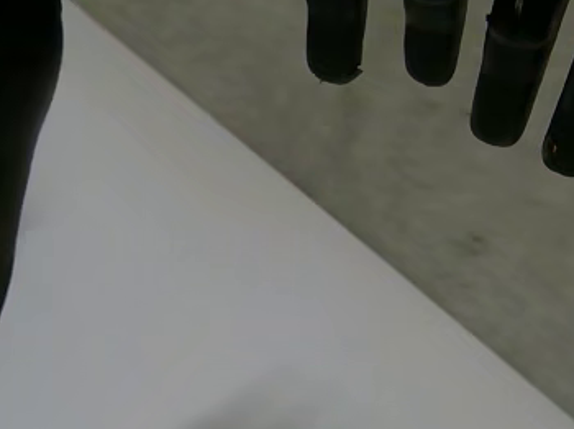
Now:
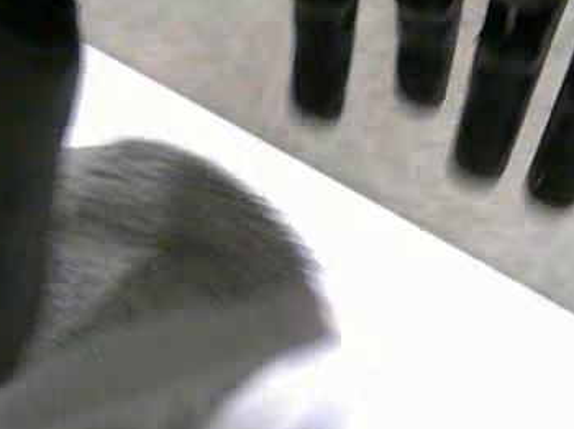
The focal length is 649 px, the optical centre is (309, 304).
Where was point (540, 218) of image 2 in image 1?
[512, 293]
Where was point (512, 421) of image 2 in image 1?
out of view
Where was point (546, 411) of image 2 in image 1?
out of view
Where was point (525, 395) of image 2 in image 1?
out of view
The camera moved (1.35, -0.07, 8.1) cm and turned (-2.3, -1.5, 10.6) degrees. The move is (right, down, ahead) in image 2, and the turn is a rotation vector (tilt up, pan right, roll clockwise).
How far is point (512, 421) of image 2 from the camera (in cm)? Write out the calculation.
Same point in image 1: out of view, so can't triangulate
Estimated depth: about 43.6 cm
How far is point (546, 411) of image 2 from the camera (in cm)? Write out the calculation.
Same point in image 1: out of view, so can't triangulate
Estimated depth: about 45.0 cm
